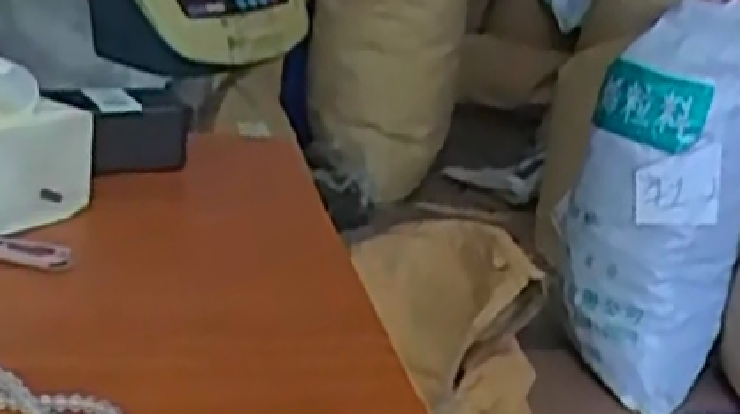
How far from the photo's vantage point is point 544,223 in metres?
2.210

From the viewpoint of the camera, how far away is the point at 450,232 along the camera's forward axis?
4.539 feet

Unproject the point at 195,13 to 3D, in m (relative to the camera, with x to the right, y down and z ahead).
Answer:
(-0.179, -0.199, 1.170)

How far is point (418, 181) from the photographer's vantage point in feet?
7.780

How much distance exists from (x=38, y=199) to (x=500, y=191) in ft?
5.730

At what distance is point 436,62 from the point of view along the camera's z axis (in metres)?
2.292

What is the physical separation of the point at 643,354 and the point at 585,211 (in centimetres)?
22.6

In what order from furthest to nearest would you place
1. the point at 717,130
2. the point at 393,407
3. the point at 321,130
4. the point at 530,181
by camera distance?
the point at 530,181
the point at 321,130
the point at 717,130
the point at 393,407

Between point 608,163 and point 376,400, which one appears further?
point 608,163

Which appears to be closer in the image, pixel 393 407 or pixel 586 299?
pixel 393 407

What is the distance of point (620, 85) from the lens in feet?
5.308

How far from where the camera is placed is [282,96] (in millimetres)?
2048

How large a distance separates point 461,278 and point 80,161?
0.770 m

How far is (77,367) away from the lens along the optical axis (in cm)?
54.5

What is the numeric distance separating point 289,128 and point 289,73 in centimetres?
10.0

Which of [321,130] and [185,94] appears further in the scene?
[321,130]

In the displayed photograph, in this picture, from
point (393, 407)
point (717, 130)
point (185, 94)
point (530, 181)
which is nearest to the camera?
point (393, 407)

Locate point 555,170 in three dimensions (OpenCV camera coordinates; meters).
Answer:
(0.366, -0.072, 2.268)

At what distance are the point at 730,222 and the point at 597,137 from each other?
0.749 feet

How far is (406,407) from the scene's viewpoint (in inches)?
21.76

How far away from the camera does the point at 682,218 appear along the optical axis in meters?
1.629

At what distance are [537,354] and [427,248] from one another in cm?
41.4

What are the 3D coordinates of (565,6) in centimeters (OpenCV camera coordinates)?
(45.9, -47.2, 269.8)
